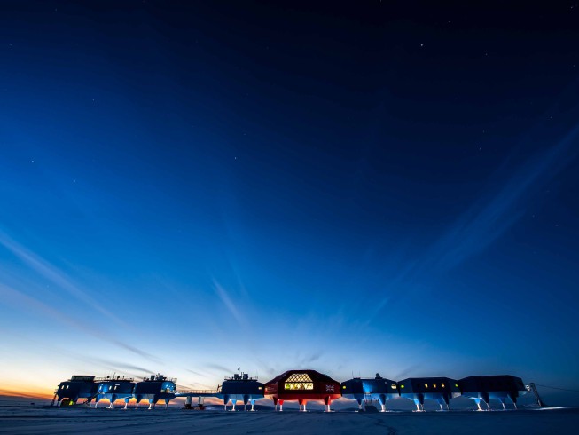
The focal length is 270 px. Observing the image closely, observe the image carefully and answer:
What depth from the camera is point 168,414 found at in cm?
2642

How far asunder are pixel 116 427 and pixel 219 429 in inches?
182

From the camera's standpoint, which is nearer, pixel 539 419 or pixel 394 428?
pixel 394 428

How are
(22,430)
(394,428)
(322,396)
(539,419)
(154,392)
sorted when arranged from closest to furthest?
1. (22,430)
2. (394,428)
3. (539,419)
4. (322,396)
5. (154,392)

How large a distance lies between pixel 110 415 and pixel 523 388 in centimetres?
9135

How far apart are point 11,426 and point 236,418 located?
607 inches

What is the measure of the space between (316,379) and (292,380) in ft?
19.4

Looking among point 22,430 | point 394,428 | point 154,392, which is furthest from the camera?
point 154,392

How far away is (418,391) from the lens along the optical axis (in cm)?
6817

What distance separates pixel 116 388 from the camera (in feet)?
245

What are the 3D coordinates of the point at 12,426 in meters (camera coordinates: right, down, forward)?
(-11.70, 9.19, 10.66)

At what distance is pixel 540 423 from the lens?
42.0 feet

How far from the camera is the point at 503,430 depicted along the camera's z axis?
1033 cm

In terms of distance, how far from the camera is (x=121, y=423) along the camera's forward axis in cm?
1420

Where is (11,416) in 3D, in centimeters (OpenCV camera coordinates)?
(-1803, 1344, 1634)

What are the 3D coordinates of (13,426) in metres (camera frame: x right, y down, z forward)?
(-11.69, 9.22, 10.69)

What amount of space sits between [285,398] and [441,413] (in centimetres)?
4387

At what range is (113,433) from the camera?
8993 mm

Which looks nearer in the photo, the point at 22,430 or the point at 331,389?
the point at 22,430

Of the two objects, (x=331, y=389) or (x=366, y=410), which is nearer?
(x=366, y=410)

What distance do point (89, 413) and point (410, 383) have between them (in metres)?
73.0

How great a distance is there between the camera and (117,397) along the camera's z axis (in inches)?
2913

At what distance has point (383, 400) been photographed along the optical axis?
7052cm
